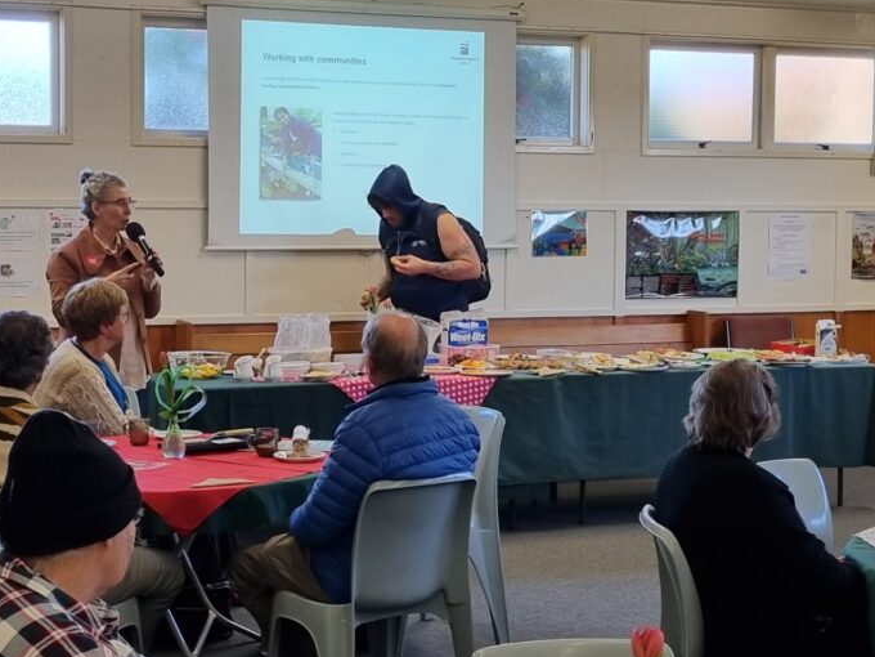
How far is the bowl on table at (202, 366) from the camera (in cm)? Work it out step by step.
Endpoints: (167, 364), (228, 364)
True size ≈ 31.7 cm
Size in the image = 228 - 167 = 61 px
Focal length ≈ 1190 px
Distance = focal length · true size / size in the image = 1190 · 31.7 / 61 = 618.4 cm
